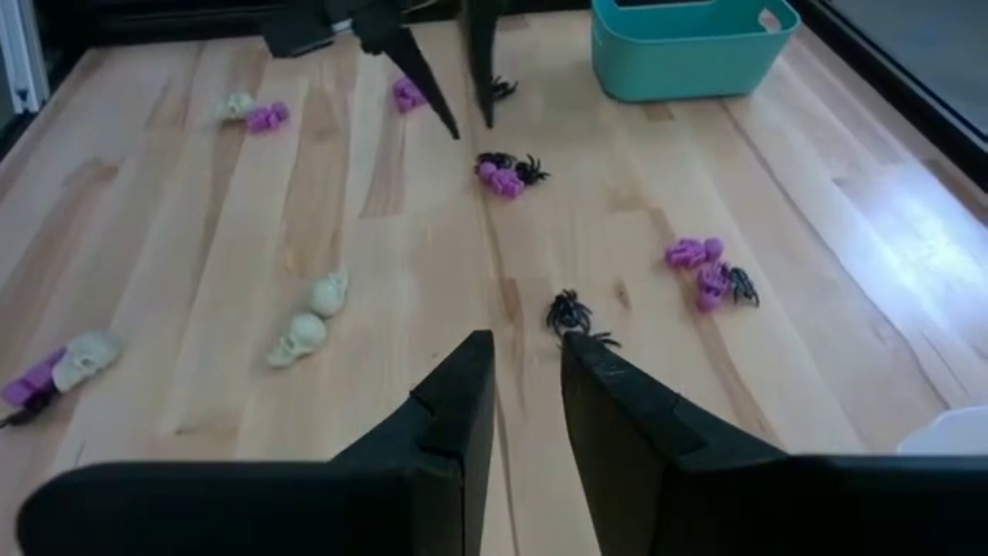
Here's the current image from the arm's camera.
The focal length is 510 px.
Input: How far apart are the fingertips and the teal tray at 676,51 (mm)?
Output: 354 millimeters
Input: How much reach is still needed along the approach axis to get level with the tiny black spider at 743,286 (mm)?
Output: 178 millimeters
Input: How should I move, left or right, to get my gripper in line with the tiny black spider at 743,286?
Output: right
